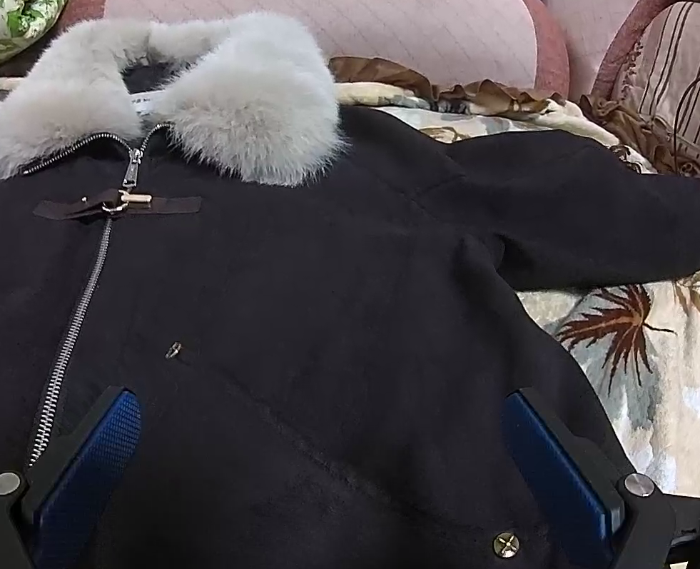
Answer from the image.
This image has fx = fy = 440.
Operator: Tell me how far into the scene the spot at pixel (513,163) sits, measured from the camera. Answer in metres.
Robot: 0.305 metres
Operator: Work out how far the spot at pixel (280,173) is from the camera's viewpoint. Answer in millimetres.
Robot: 322 millimetres
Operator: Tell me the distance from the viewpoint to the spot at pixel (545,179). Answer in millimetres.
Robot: 293 millimetres
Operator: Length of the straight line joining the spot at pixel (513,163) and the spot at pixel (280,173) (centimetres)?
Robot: 17.7 centimetres
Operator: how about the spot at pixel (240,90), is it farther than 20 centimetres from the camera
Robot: yes
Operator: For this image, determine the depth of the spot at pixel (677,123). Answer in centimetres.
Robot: 49.5 centimetres
